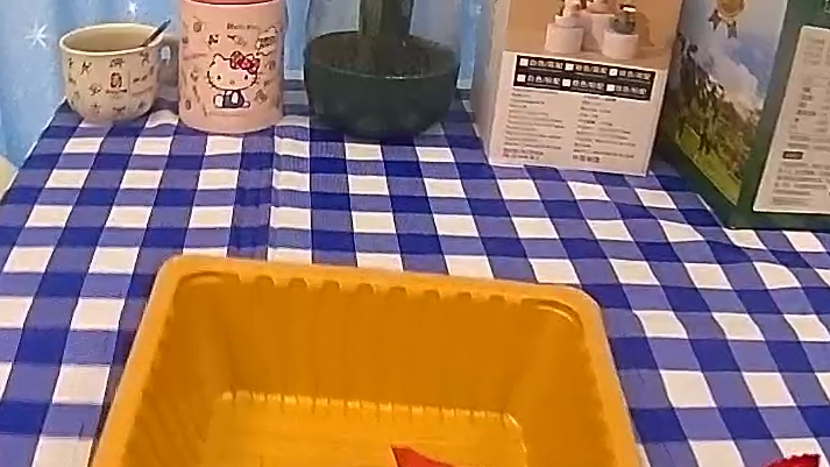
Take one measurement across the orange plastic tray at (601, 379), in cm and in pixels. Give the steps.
Physical size ~ 21.9 cm
Edges: (97, 443), (637, 445)
Size in pixels = sqrt((637 - 97)**2 + (445 - 443)**2) = 540 px
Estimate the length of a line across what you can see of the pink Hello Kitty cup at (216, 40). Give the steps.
Physical size ~ 8.3 cm
Edges: (179, 40), (283, 40)
Size in pixels = 283 - 179 = 104 px
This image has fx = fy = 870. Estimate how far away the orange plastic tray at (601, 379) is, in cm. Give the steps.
Distance from the camera = focal length * physical size / size in pixels = 870 * 21.9 / 540 = 35.3 cm
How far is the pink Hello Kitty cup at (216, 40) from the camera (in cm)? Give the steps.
Distance from the camera = focal length * physical size / size in pixels = 870 * 8.3 / 104 = 69.4 cm
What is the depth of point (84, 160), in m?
0.631
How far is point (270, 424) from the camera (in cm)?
43.1
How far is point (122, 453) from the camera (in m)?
0.322
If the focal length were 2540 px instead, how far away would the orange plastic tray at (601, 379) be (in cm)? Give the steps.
Distance from the camera = focal length * physical size / size in pixels = 2540 * 21.9 / 540 = 103.0 cm
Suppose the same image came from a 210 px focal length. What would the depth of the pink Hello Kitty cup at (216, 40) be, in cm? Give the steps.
Distance from the camera = focal length * physical size / size in pixels = 210 * 8.3 / 104 = 16.8 cm
